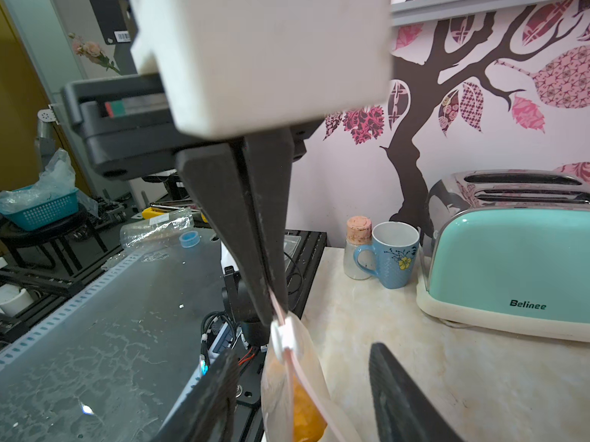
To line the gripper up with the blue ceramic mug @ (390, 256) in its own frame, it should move 15.0 cm to the right and 17.4 cm down.
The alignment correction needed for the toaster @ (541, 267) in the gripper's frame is 31.6 cm to the right and 12.4 cm down.
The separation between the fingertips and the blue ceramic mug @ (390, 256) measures 38.9 cm.
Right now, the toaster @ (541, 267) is 40.3 cm from the gripper tips.
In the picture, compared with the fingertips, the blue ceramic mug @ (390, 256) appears higher.
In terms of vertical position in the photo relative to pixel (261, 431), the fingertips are further up.
